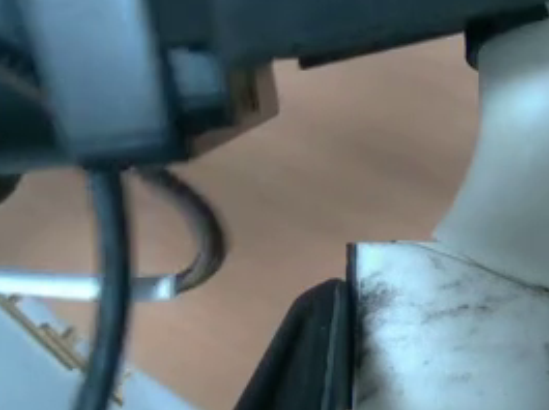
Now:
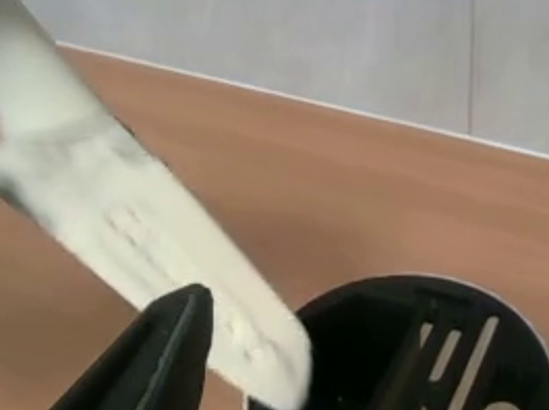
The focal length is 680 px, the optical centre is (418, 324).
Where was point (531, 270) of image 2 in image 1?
out of view
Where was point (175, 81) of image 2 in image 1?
out of view
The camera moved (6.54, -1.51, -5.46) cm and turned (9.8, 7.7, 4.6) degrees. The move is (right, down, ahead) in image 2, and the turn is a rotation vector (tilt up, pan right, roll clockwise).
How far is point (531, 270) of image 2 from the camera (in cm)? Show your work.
In image 1: out of view, so can't triangulate
Depth by eye ≈ 65.8 cm
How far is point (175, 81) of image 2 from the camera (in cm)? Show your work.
In image 1: out of view, so can't triangulate
Depth by eye ≈ 91.0 cm
